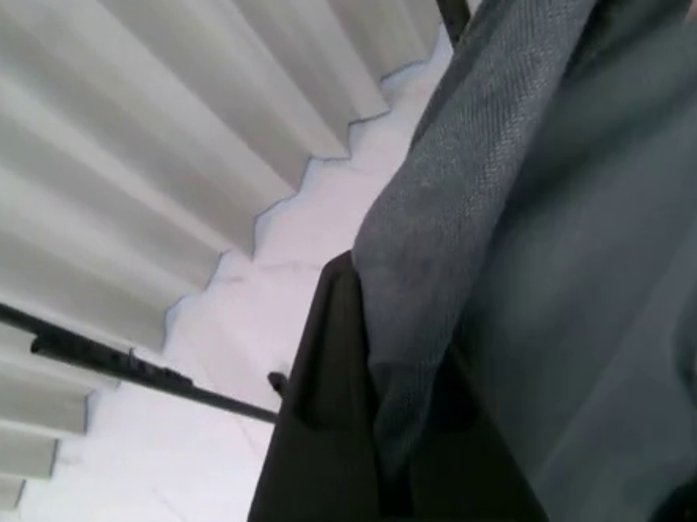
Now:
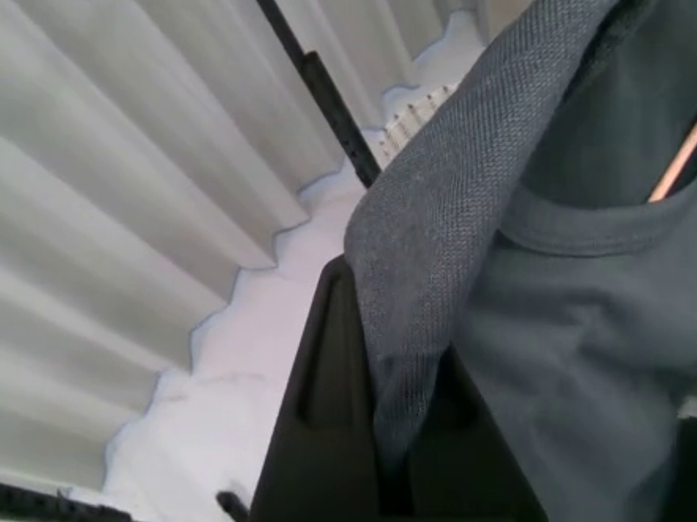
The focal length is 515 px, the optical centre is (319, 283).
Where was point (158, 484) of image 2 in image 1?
[214, 356]
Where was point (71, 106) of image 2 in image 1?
out of view
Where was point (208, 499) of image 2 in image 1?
[260, 376]
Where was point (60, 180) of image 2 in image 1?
[140, 43]
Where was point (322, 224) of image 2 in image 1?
[402, 119]
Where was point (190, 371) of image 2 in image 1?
[251, 255]
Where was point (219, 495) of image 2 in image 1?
[270, 375]
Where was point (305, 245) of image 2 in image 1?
[381, 136]
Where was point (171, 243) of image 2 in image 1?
[244, 123]
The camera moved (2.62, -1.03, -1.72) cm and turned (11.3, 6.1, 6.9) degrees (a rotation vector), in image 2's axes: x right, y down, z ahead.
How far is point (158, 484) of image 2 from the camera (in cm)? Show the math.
Match in image 1: (214, 356)
Lens distortion: small
With the camera's turn undone = (214, 356) rotated by (-11.3, -6.1, -6.9) degrees = (165, 484)
Parallax in x = 165 - 158 = 7 px, too small to triangulate
Depth by eye ≈ 138.7 cm
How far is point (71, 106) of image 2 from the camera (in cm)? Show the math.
Match in image 1: out of view, so can't triangulate
Depth by eye ≈ 108.0 cm
